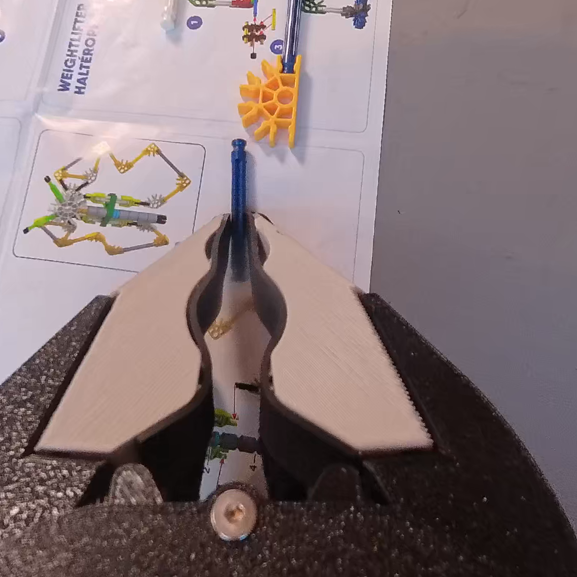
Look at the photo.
The depth of the spot at pixel (x=71, y=180) is 6 inches.
The camera's distance to the spot at pixel (x=98, y=71) is greater than its distance to the spot at pixel (x=296, y=335) by 3 inches.
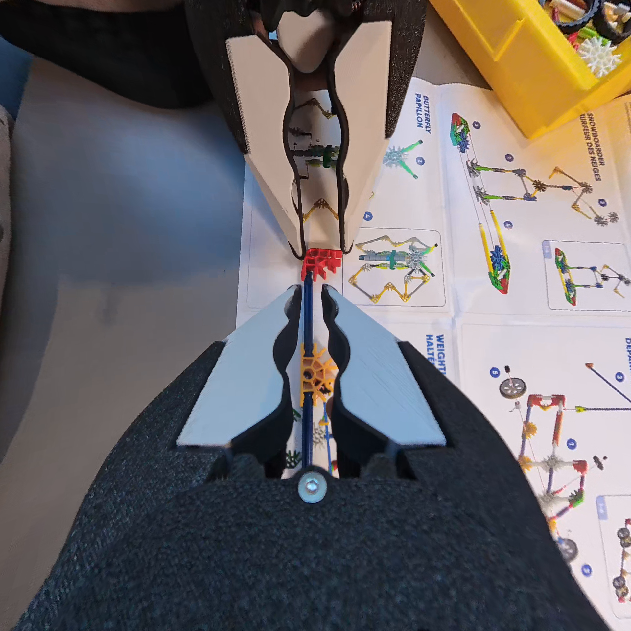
The depth of the spot at pixel (x=231, y=409) is 3 inches.
The camera's distance to the spot at pixel (x=129, y=424) is greater than its distance to the spot at pixel (x=393, y=406) by 3 inches.
